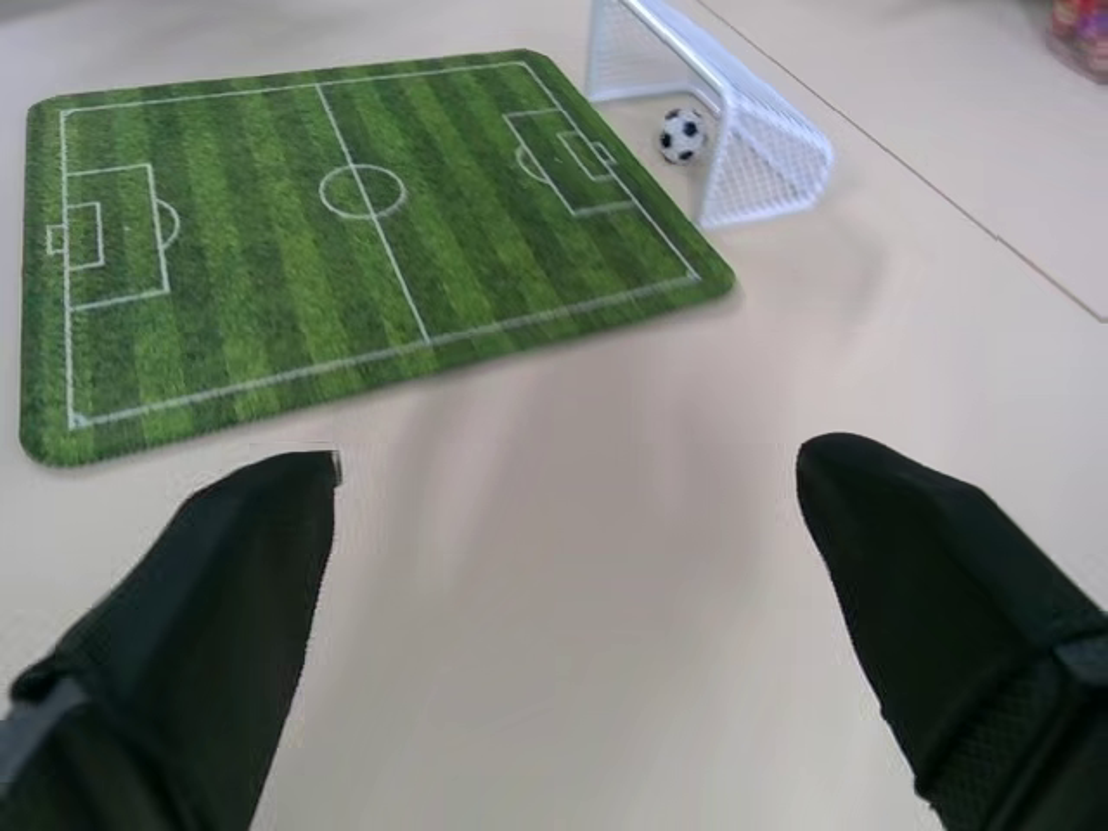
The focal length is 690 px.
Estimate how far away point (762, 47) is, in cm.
40.6
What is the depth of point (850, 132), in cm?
34.7
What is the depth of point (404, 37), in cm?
36.9
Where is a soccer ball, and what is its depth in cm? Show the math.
Pixel: (682, 139)
Edges: (682, 109), (682, 163)
Apparent size = 163 - 109 = 54 px
True size ≈ 2.4 cm
Depth = focal length × true size / apparent size = 690 × 2.4 / 54 = 30.7 cm
